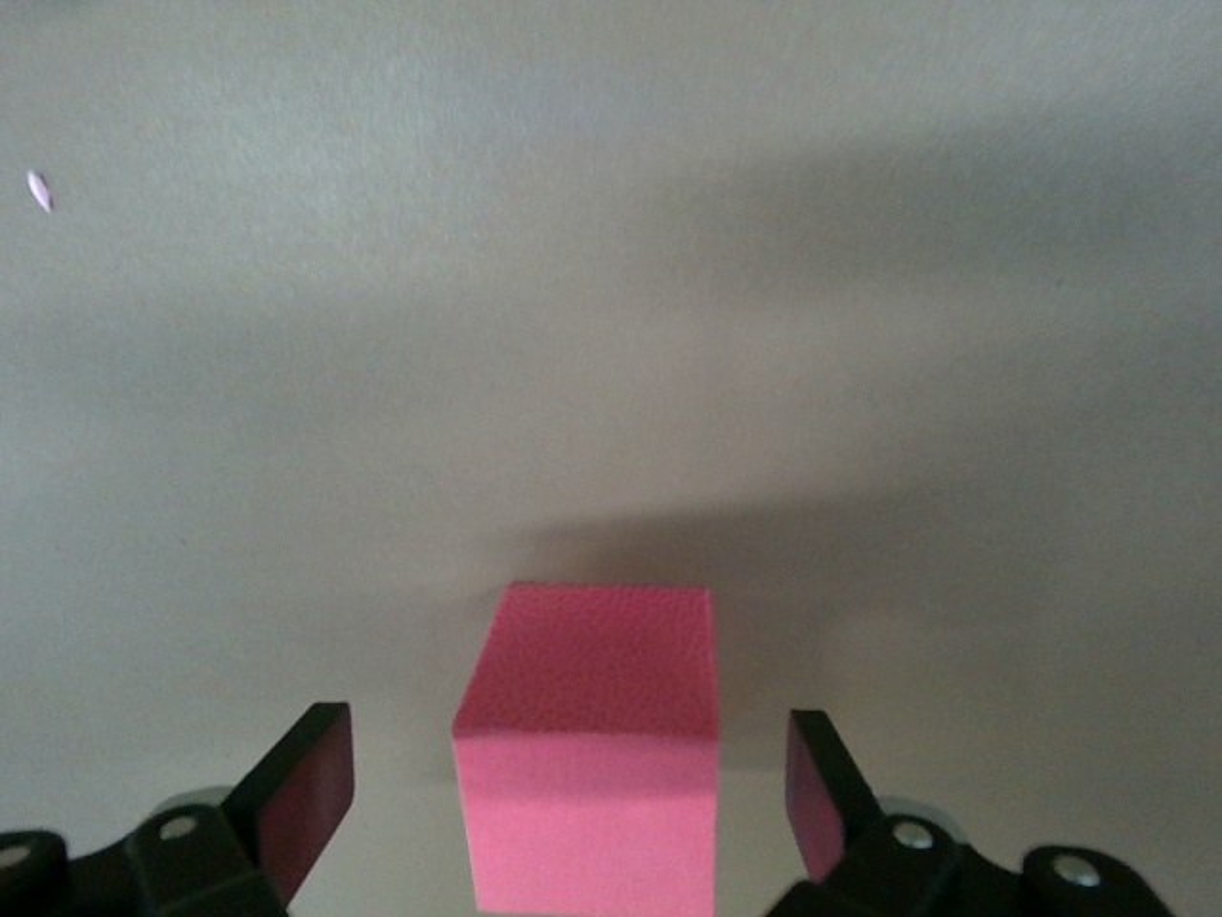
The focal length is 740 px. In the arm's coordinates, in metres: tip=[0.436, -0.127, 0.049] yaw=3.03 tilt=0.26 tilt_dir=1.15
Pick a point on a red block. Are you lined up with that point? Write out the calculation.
Red block: pixel (589, 749)
Spot straight below the gripper: (571, 742)
Offset right in the image ≈ 0.004 m
Offset up in the image ≈ -0.001 m
Image right, in the arm's axes = (cos(yaw), sin(yaw)) = (cos(3.03), sin(3.03)) = (-0.994, 0.111)
Image up, in the arm's axes = (-sin(yaw), cos(yaw)) = (-0.111, -0.994)
Move = offset right · image right + offset up · image up = 0.004 · (-0.994, 0.111) + (-0.001) · (-0.111, -0.994) = (-0.004, 0.001) m
Goal = tip + move = (0.436, -0.127) + (-0.004, 0.001) = (0.432, -0.126) m
Distance to move = √((-0.004)² + 0.001²) = 0.004 m
Lined up (within 0.02 m)? 0.004 < 0.02, so yes
